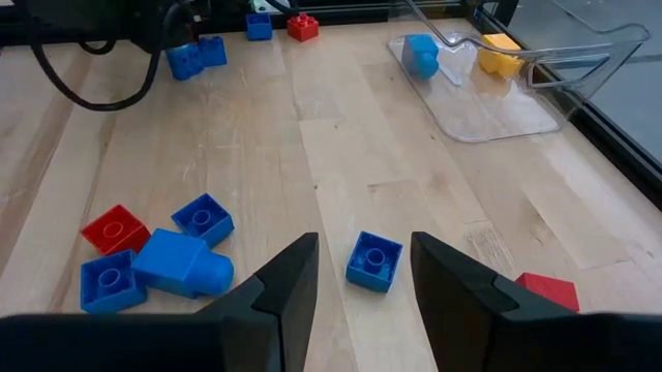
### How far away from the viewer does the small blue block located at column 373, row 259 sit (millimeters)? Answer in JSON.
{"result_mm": 242}

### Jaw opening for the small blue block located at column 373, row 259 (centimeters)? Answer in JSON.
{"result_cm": 3.3}

